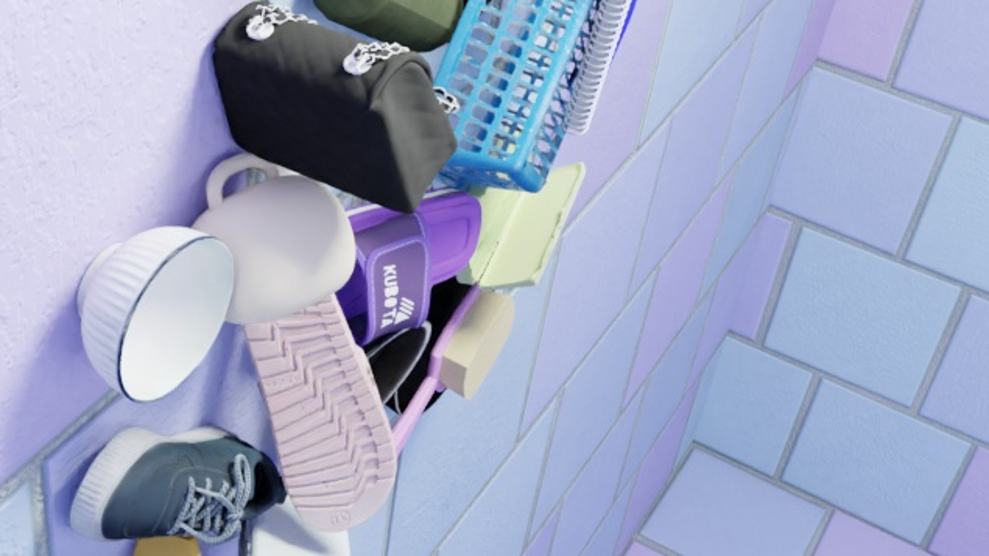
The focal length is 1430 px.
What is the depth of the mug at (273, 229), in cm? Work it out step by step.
Edge pixels: (243, 153), (302, 311)
Actual size across the line of sight ≈ 12.0 cm
Size in pixels = √((302 − 243)² + (311 − 153)²) = 169 px
Distance = focal length × actual size ÷ size in pixels = 1430 × 12.0 ÷ 169 = 101.5 cm
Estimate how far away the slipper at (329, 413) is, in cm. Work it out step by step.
Edge pixels: (289, 316), (361, 524)
Actual size across the line of sight ≈ 17.7 cm
Size in pixels = √((361 − 289)² + (524 − 316)²) = 220 px
Distance = focal length × actual size ÷ size in pixels = 1430 × 17.7 ÷ 220 = 115.0 cm
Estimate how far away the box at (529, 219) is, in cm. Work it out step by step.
Edge pixels: (458, 278), (584, 167)
Actual size across the line of sight ≈ 17.1 cm
Size in pixels = √((584 − 458)² + (278 − 167)²) = 168 px
Distance = focal length × actual size ÷ size in pixels = 1430 × 17.1 ÷ 168 = 145.6 cm
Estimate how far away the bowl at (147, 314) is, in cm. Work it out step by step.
Edge pixels: (155, 227), (155, 400)
Actual size across the line of sight ≈ 11.2 cm
Size in pixels = 400 − 227 = 173 px
Distance = focal length × actual size ÷ size in pixels = 1430 × 11.2 ÷ 173 = 92.6 cm
